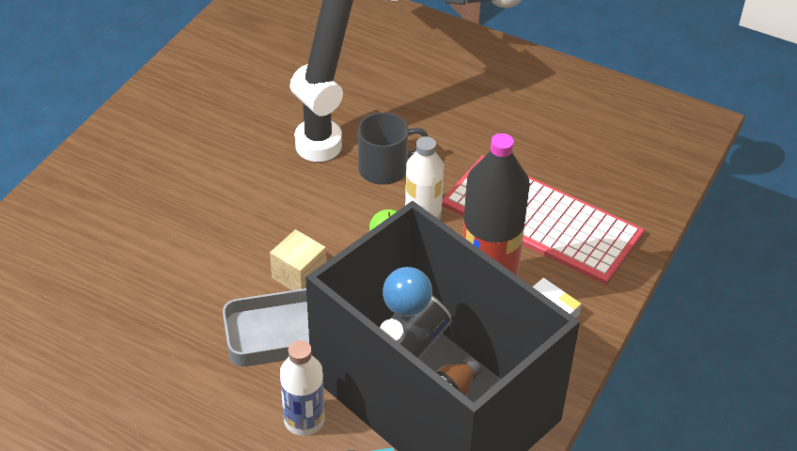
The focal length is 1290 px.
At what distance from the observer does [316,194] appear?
2.10m

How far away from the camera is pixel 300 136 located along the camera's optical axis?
7.041 feet

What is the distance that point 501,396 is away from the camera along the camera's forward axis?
1588mm

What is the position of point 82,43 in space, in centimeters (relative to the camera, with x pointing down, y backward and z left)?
(-47.0, -334.0, 81.7)

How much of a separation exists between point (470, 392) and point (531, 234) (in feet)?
1.03

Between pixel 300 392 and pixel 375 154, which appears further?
pixel 375 154

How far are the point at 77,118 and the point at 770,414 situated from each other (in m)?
1.75

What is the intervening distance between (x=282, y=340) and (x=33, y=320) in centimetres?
37.3

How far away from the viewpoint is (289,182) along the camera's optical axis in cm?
212.1

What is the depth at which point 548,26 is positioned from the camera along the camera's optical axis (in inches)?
134.55

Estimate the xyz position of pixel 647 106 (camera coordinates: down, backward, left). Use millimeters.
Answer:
(-208, -2263, -435)

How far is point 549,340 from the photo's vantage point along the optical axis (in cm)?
162.7

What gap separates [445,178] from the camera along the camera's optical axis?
213.5 cm

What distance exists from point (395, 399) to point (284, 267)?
0.34 m

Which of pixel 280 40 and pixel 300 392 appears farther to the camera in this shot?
pixel 280 40

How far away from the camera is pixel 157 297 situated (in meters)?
1.95

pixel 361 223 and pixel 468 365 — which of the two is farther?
pixel 361 223
